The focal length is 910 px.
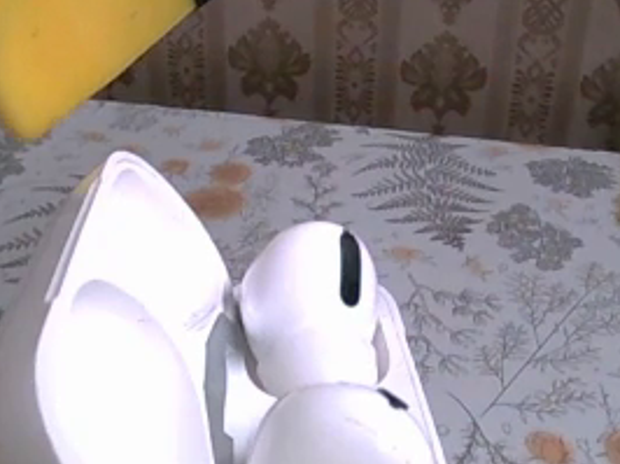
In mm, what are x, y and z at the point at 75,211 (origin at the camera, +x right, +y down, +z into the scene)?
(-22, -2, 87)

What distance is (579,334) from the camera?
481mm

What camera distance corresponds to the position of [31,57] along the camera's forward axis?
0.445 feet

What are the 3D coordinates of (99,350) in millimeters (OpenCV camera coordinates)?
(-16, 9, 70)

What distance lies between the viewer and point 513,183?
62.1 cm

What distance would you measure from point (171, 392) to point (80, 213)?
0.021m

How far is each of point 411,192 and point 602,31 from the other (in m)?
0.210

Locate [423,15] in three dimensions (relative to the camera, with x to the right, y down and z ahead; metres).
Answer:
(0.087, -0.166, 0.697)

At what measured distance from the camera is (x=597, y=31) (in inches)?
26.78

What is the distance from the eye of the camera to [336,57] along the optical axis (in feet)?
2.384

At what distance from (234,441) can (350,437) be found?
0.053ft

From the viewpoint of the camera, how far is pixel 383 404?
0.223 feet

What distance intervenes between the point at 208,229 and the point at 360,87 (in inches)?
9.16

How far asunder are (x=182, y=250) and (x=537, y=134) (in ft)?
2.184

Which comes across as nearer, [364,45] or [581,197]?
[581,197]

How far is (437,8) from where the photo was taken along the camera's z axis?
692 millimetres

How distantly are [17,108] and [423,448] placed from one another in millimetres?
92

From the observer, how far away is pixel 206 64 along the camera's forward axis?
0.753 meters

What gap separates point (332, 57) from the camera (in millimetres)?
728
